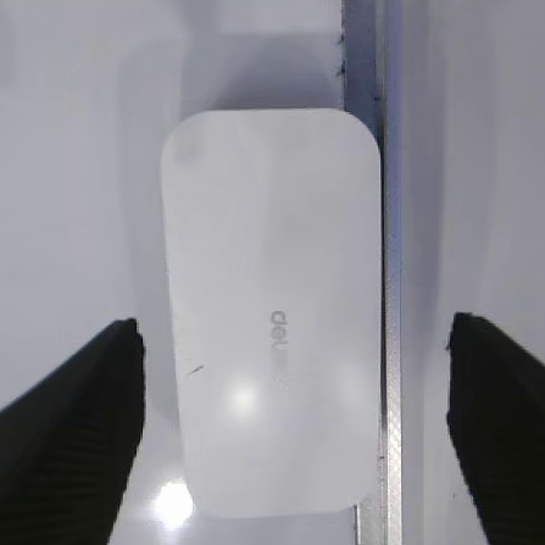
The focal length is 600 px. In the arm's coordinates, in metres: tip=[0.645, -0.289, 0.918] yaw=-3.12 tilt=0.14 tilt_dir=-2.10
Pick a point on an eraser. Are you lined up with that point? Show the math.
Eraser: at (272, 311)
Where the gripper would land: (278, 263)
Gap right in the image ≈ -0.001 m
Gap up in the image ≈ -0.015 m
Image right, in the arm's axes = (cos(yaw), sin(yaw)) = (cos(-3.12), sin(-3.12)) = (-1.000, -0.022)
Image up, in the arm's axes = (-sin(yaw), cos(yaw)) = (0.022, -1.000)
Move = gap right × image right + gap up × image up = -0.001 × (-1.000, -0.022) + (-0.015) × (0.022, -1.000) = (0.001, 0.015) m
New position = tip + move = (0.645, -0.289) + (0.001, 0.015) = (0.646, -0.274) m
Distance to move = √(0.001² + 0.015²) = 0.015 m
Lined up (within 0.02 m)? 0.015 < 0.02, so yes
